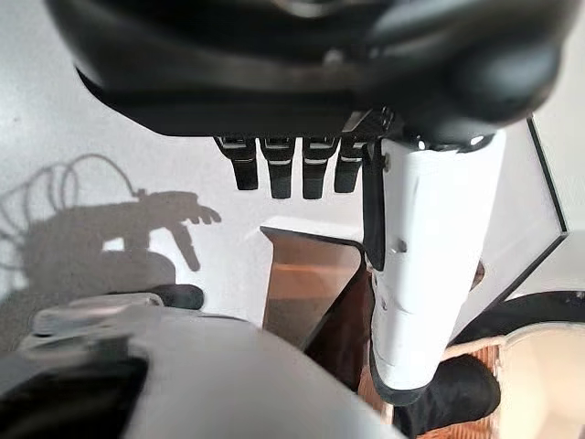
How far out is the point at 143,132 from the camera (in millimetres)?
565

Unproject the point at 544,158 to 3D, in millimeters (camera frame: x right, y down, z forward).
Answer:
(1096, -258, 1323)

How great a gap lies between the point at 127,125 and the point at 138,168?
82mm

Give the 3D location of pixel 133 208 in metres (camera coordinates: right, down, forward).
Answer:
(-0.309, -0.015, 0.550)

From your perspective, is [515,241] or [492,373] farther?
[515,241]

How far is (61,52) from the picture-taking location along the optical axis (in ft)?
1.66

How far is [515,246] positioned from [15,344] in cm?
153.2

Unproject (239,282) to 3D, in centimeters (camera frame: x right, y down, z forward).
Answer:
(-13.2, 14.5, 64.6)

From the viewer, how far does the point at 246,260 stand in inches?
25.84

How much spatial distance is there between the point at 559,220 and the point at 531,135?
449 mm

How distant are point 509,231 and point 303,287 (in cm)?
96.4

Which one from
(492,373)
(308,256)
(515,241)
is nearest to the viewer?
(492,373)

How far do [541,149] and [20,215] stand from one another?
1764mm

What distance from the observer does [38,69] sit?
1.609ft

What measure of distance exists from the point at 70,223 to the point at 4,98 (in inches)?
8.65

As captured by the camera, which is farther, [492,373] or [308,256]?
[308,256]

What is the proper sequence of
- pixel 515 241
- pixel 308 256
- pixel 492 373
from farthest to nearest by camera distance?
pixel 515 241, pixel 308 256, pixel 492 373

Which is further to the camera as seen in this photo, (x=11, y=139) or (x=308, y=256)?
(x=308, y=256)

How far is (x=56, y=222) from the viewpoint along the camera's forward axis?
0.49 m

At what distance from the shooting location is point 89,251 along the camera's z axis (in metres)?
0.51

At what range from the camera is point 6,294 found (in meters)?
0.46

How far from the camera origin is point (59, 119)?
501 millimetres

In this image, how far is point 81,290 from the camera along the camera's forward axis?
1.655 ft
